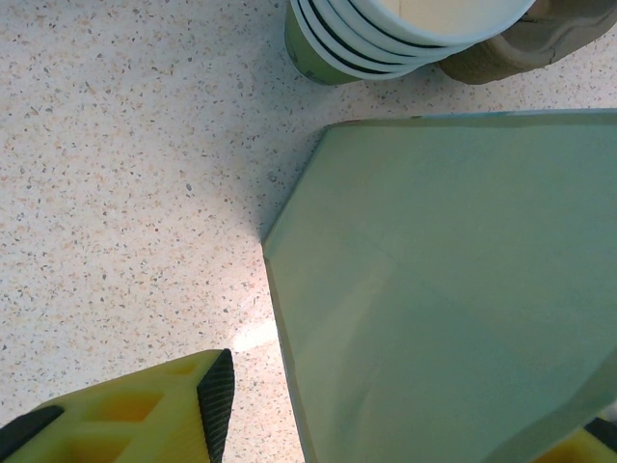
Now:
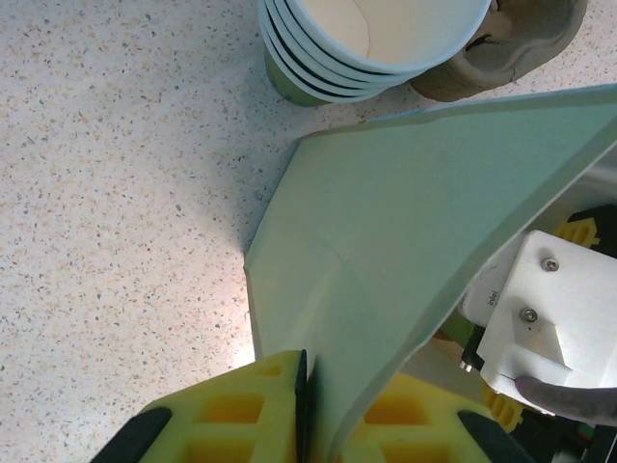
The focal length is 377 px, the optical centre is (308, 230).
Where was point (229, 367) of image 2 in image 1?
[236, 352]
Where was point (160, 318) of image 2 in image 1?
[167, 301]
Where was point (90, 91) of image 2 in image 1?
[97, 59]
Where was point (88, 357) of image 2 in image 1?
[92, 339]
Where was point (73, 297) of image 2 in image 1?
[78, 277]
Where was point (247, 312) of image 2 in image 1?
[256, 297]
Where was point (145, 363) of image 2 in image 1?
[150, 346]
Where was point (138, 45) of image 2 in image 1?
[150, 12]
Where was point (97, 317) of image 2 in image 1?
[102, 299]
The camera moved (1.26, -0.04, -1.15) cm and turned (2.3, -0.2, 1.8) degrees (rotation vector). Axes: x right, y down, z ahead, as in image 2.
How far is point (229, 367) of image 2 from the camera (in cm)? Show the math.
In image 1: (236, 352)
Lens distortion: small
With the camera's turn undone = (236, 352) rotated by (-2.3, 0.2, -1.8) degrees = (241, 371)
Shift in x = 241 - 229 = 12 px
Pixels from centre = 241 - 308 = -67 px
Depth = (focal length * move right - pixels from centre * move ahead) / shift = (377 * 1.26 - (-67) * (-1.15)) / 12 = (475.02 - 77.05) / 12 = 397.97 / 12 = 33.2 cm
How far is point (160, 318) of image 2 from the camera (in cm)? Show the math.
In image 1: (167, 301)
Lens distortion: small
With the camera's turn undone = (167, 301) rotated by (-2.3, 0.2, -1.8) degrees = (170, 321)
Shift in x = 170 - 160 = 10 px
Pixels from centre = 170 - 308 = -138 px
Depth = (focal length * move right - pixels from centre * move ahead) / shift = (377 * 1.26 - (-138) * (-1.15)) / 10 = (475.02 - 158.7) / 10 = 316.32 / 10 = 31.6 cm
